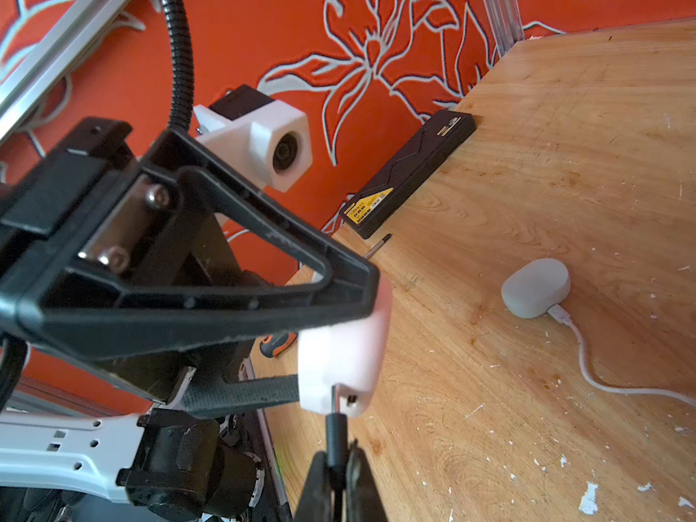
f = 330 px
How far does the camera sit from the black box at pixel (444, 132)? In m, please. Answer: 0.546 m
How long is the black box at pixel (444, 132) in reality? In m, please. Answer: 0.252 m
